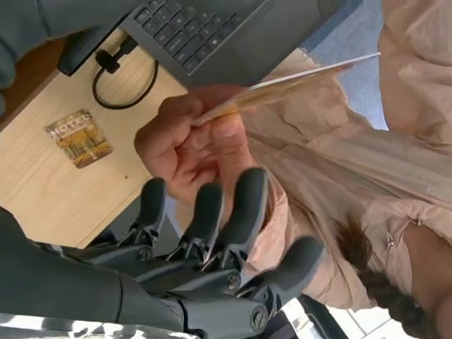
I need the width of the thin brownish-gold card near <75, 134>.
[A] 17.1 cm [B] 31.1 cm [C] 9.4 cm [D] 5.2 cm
D
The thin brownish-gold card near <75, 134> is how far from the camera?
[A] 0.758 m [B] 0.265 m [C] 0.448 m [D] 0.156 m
C
